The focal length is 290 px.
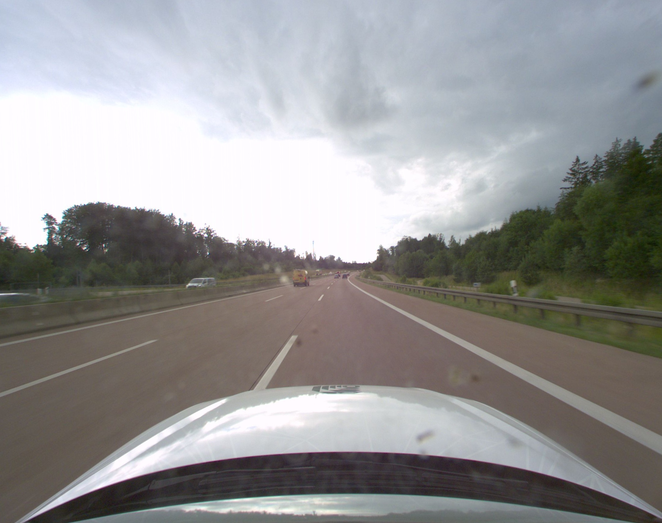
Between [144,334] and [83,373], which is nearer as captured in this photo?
[83,373]

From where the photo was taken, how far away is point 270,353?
5857 millimetres

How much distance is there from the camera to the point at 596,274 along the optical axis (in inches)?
1462

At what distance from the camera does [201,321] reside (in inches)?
408

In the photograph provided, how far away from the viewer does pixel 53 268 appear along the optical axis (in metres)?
68.8

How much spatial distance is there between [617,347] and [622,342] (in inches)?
11.4

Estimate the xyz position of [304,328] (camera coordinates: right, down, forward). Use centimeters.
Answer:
(-80, 196, 853)

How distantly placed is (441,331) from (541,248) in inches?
2011

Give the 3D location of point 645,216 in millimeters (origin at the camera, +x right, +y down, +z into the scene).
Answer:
(36439, -5161, 34100)

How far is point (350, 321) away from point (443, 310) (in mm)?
4789

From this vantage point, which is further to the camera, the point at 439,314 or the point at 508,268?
the point at 508,268

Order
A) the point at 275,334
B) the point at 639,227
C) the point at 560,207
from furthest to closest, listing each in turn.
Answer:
1. the point at 560,207
2. the point at 639,227
3. the point at 275,334

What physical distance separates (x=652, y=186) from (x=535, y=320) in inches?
2018

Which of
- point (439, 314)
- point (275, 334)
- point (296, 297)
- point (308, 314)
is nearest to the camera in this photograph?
point (275, 334)

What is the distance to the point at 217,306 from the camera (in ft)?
51.9

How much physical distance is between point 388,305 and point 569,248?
3892cm

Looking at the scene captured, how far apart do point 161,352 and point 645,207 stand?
4884 cm

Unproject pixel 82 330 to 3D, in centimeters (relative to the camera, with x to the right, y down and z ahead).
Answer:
(-781, 213, 910)

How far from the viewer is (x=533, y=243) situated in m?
49.1

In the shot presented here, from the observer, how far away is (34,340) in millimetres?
7527

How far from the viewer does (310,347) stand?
6312 millimetres

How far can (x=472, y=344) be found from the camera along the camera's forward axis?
6.27 meters

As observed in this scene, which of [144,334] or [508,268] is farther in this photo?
[508,268]
